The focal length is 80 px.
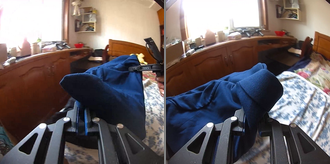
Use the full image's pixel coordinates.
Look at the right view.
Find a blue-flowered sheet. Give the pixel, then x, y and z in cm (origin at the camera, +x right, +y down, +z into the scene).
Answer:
(310, 107), at (33.5, 13.6, 30.3)

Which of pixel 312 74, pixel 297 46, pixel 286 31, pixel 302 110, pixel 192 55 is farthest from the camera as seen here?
pixel 286 31

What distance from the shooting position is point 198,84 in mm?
636

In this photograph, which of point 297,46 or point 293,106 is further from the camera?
point 297,46

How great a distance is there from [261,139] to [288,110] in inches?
7.40

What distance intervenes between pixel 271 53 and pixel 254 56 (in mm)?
492

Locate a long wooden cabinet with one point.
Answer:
[215, 63]

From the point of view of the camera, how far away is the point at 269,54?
1226 mm

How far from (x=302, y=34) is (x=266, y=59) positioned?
115.8 cm

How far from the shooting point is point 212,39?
735mm

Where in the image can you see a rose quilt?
(328, 78)

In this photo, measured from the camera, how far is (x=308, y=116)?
0.27 m

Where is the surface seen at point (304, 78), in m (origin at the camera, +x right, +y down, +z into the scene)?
(0.460, -0.031, 0.515)

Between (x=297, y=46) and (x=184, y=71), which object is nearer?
(x=184, y=71)

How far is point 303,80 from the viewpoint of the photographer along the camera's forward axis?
490mm

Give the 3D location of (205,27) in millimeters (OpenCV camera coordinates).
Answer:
(-515, -640, 647)

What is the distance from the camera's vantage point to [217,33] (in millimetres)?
747

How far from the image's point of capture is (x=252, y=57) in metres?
0.90

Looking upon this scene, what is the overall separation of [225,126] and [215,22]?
1.26 m

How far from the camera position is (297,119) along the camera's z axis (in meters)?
0.27
